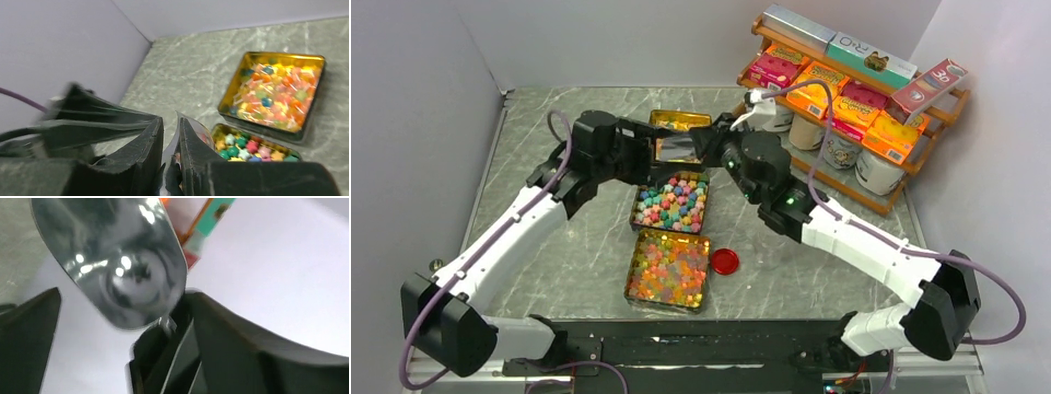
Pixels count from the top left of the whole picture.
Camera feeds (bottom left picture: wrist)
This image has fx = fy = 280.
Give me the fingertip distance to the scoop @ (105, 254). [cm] 2.6 cm
